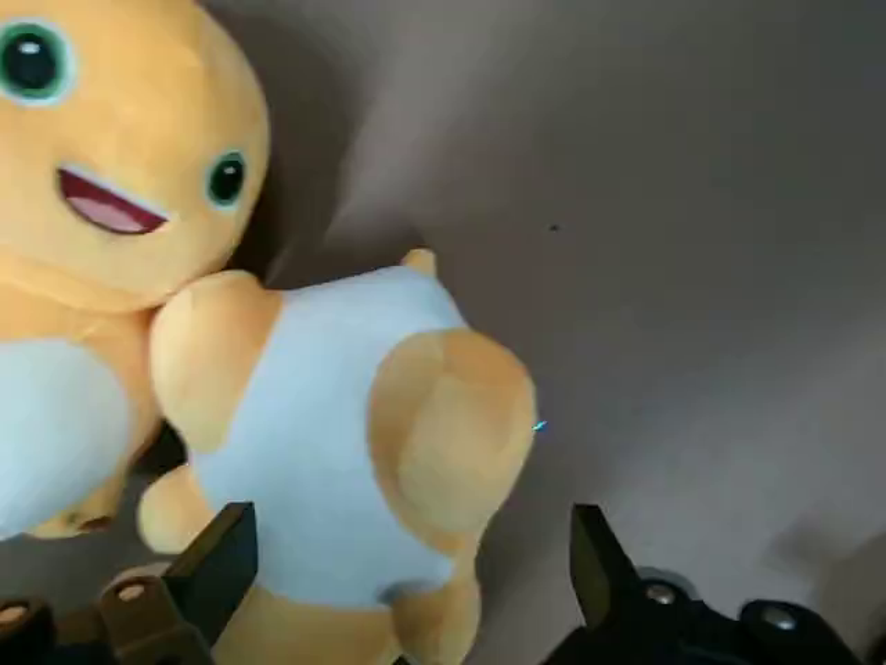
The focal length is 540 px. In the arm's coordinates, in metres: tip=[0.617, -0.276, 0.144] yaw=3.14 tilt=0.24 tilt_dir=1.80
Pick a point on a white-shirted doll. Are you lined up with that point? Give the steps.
White-shirted doll: at (348, 445)
Going straight down, the gripper lands at: (417, 486)
Offset right in the image ~ -0.024 m
Offset up in the image ~ 0.003 m
Image right, in the arm's axes = (cos(yaw), sin(yaw)) = (cos(3.14), sin(3.14)) = (-1.000, 0.002)
Image up, in the arm's axes = (-sin(yaw), cos(yaw)) = (-0.002, -1.000)
Move = offset right * image right + offset up * image up = -0.024 * (-1.000, 0.002) + 0.003 * (-0.002, -1.000) = (0.024, -0.003) m
Goal = tip + move = (0.617, -0.276) + (0.024, -0.003) = (0.641, -0.279) m
Distance to move = sqrt(0.024**2 + (-0.003)**2) = 0.024 m
Lined up (within 0.02 m)? 0.024 >= 0.02, so no
